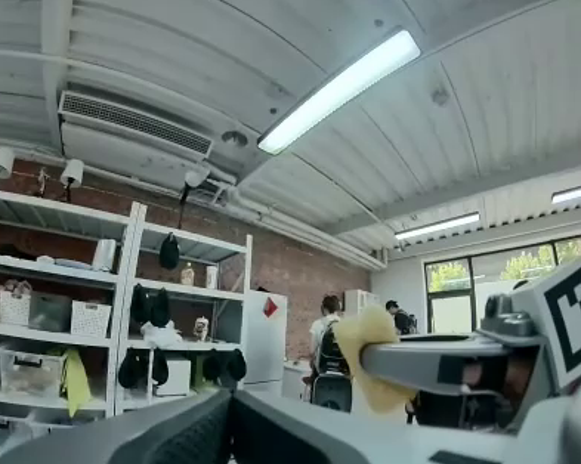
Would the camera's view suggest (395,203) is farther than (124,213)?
Yes

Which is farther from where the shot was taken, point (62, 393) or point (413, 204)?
point (413, 204)

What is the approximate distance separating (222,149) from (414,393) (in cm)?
237.7

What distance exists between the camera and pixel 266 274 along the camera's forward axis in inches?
113.47

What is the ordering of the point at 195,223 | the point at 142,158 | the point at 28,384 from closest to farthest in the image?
1. the point at 28,384
2. the point at 142,158
3. the point at 195,223

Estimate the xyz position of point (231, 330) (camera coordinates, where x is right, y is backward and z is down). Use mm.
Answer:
(-494, -1774, 861)

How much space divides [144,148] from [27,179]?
121.2 centimetres

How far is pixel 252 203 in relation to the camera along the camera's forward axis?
2.478 metres

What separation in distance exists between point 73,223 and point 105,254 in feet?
1.544

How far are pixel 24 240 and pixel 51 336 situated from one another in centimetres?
103.5

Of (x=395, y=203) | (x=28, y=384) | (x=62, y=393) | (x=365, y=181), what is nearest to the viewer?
(x=28, y=384)

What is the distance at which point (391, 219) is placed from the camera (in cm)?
316.1

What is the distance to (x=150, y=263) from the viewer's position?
1.807 metres

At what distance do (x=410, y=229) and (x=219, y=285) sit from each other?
266.3 centimetres

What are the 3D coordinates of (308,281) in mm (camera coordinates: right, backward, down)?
(289, -3443, 751)

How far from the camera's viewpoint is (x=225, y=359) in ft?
4.669

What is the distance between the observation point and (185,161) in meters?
1.831

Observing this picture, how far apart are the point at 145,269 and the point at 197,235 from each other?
704mm

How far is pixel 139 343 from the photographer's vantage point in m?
1.060

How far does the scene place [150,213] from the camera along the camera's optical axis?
6.504 ft

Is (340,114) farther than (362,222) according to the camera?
No

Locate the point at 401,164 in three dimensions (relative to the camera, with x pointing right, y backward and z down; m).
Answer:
(1.213, -2.472, -0.745)

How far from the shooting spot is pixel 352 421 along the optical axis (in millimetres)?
61
